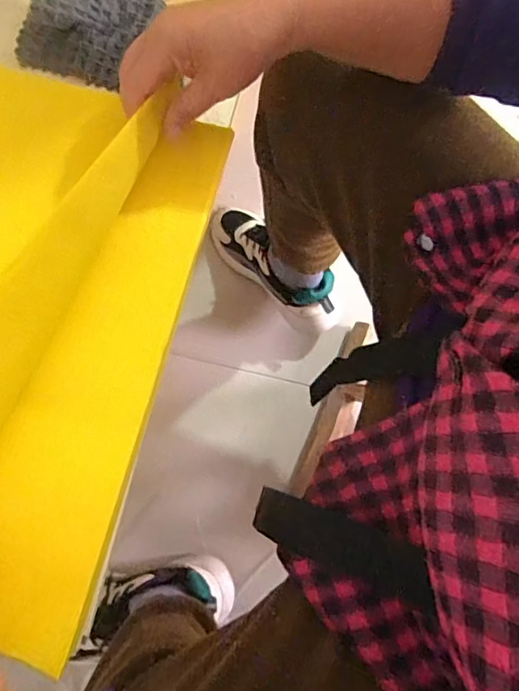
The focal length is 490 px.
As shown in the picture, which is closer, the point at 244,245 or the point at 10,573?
the point at 10,573

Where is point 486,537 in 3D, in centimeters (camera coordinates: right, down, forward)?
(8.5, 7.1, 21.9)

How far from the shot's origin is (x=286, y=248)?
60.3cm

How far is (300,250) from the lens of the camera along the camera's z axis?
60.0 cm

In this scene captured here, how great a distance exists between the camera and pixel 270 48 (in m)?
0.287

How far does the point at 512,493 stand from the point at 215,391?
58.7 cm

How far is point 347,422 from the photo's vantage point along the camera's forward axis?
0.752 meters

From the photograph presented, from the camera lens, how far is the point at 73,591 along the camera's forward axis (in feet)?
0.956

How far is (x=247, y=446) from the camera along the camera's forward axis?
0.766 meters

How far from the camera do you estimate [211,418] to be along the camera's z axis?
2.512 feet

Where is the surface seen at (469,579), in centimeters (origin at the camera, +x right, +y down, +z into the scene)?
(8.0, 8.9, 22.4)

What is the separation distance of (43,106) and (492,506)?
1.222 ft

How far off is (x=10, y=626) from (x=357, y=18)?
402 mm

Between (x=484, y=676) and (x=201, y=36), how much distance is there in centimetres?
33.1

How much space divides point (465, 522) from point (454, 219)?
22.2cm

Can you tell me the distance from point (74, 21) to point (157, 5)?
8.3 centimetres

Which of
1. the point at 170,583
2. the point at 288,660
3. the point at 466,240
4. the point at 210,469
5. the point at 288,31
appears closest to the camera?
the point at 288,31

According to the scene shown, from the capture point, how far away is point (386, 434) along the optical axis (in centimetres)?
33.9

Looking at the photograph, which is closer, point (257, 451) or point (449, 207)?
point (449, 207)

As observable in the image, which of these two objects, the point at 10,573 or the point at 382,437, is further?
the point at 382,437

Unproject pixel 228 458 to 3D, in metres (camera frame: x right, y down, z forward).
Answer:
(-0.052, 0.161, 0.762)

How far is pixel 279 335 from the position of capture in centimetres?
80.8

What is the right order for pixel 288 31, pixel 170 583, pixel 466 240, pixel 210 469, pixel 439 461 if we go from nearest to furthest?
pixel 439 461
pixel 288 31
pixel 466 240
pixel 170 583
pixel 210 469
